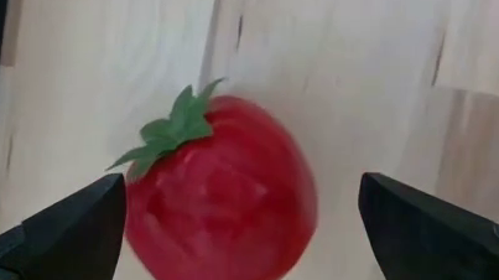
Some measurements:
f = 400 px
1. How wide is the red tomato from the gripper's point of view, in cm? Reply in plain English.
It's about 6.0 cm across.
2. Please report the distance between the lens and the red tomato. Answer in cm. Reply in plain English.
Approximately 11.3 cm.
